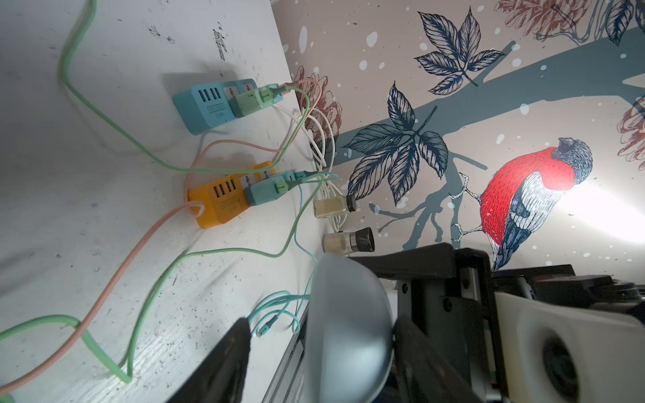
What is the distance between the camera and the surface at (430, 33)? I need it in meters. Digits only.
0.572
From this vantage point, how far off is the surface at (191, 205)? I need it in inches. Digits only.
10.2
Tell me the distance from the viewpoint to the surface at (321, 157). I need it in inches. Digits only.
27.1
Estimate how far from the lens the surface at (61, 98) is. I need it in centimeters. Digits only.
18.0
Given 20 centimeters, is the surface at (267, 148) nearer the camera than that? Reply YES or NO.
NO.
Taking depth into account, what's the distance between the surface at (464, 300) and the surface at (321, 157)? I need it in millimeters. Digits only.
586
